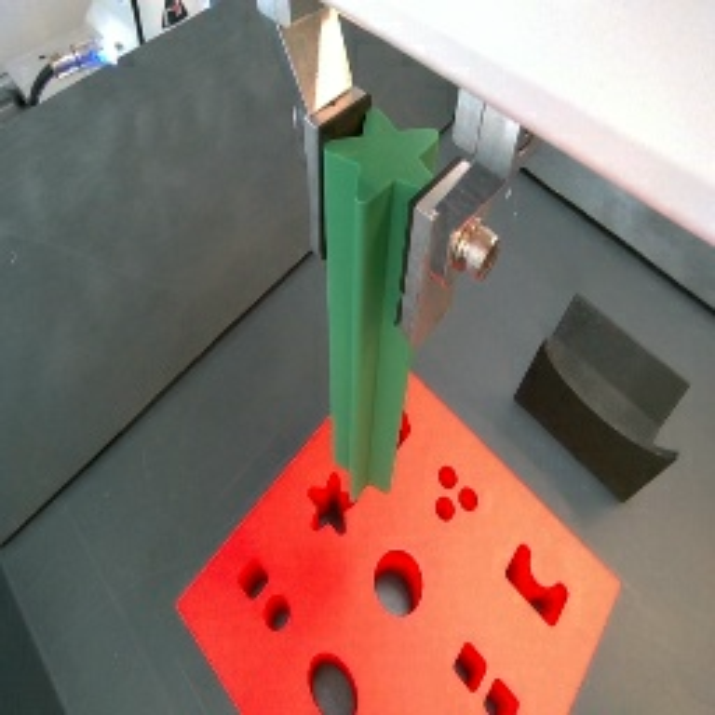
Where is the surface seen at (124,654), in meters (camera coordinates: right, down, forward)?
(-0.172, 0.169, 0.331)

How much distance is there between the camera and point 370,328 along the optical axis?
157 millimetres

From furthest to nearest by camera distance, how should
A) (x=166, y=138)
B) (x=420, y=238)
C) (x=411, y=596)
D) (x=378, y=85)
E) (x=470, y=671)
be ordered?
(x=378, y=85) > (x=166, y=138) > (x=411, y=596) > (x=470, y=671) > (x=420, y=238)

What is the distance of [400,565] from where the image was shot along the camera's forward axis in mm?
338

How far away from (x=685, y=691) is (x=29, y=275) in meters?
0.570

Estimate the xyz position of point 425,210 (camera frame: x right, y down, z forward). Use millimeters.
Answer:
(19, -27, 106)

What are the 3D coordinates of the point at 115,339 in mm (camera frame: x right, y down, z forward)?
(-212, -15, 395)

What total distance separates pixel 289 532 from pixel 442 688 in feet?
0.430

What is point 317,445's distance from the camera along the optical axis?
0.355 m

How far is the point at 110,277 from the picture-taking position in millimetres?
389

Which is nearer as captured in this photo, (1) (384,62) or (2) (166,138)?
(2) (166,138)

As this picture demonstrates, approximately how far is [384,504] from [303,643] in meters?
0.094

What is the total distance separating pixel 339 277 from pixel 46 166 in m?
0.332

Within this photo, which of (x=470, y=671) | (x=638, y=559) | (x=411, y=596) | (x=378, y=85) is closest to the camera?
(x=470, y=671)

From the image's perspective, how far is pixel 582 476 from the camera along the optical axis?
400 mm

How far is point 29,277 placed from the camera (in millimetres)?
353

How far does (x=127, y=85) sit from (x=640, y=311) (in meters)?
0.551

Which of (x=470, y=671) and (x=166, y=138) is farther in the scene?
(x=166, y=138)

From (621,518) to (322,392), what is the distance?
28.4cm

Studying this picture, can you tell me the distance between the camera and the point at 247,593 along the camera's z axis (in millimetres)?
333

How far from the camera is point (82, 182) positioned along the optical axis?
0.371 metres

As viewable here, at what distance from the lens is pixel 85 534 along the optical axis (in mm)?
368
